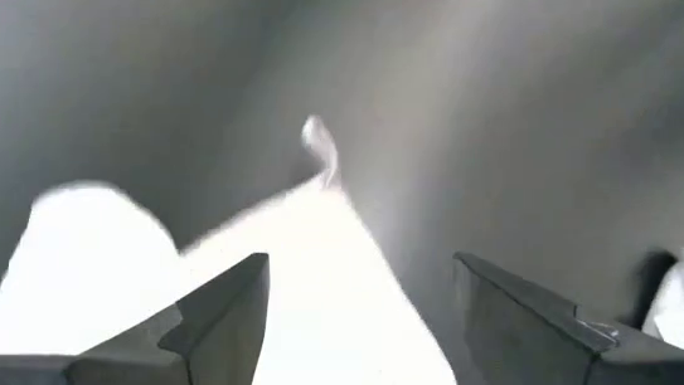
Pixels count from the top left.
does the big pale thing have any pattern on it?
no pattern shows, it just looks plain, overexposed white.
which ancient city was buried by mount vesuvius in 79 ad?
pompeii
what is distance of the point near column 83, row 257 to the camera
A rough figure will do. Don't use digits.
nineteen centimetres
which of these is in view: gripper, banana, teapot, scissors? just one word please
gripper
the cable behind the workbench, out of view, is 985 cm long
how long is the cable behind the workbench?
it's 985 cm long.
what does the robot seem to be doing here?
handling some white, cloth-like material
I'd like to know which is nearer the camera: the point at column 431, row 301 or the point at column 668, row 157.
the point at column 431, row 301
